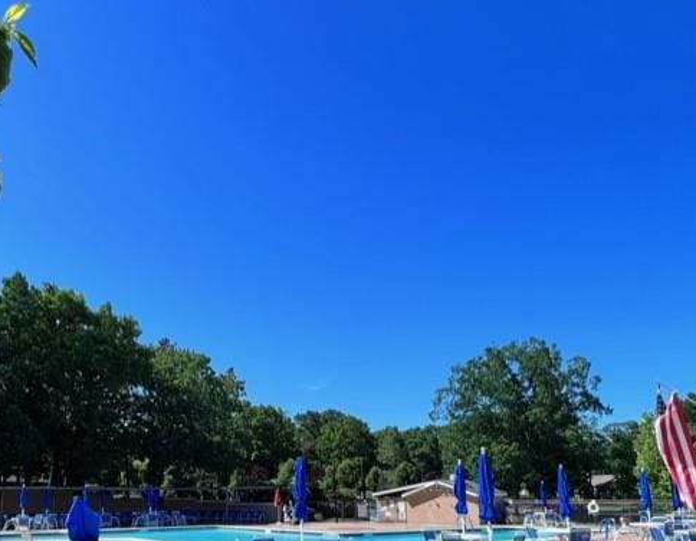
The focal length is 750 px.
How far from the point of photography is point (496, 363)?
47.6 meters

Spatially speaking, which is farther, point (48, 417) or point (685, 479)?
point (48, 417)

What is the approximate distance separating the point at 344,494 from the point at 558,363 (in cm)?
1579

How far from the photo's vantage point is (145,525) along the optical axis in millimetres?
29222

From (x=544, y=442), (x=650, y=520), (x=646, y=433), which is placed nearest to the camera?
(x=650, y=520)

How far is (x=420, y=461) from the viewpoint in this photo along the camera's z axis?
2695 inches

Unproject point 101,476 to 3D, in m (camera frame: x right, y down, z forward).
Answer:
(-12.17, 10.18, 36.53)

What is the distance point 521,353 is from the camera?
4767 cm

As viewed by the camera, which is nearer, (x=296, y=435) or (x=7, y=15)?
(x=7, y=15)

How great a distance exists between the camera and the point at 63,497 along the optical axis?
1281 inches

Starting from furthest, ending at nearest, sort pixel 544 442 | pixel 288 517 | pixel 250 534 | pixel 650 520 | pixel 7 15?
pixel 544 442, pixel 288 517, pixel 250 534, pixel 650 520, pixel 7 15

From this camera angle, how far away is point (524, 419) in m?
46.0

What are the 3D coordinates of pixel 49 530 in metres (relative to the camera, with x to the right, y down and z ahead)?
(-10.25, 8.91, 25.33)

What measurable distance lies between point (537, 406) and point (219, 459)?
771 inches

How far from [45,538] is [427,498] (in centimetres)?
1952

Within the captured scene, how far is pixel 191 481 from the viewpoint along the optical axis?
1789 inches

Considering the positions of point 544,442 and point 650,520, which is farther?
point 544,442

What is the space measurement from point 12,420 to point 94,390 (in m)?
4.59

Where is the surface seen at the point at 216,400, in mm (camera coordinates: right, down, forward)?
(-7473, 7398, 42300)

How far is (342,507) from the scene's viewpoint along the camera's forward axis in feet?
125

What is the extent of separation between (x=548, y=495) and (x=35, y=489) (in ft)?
98.2

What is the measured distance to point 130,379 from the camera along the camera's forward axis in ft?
123

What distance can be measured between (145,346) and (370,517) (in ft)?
49.4
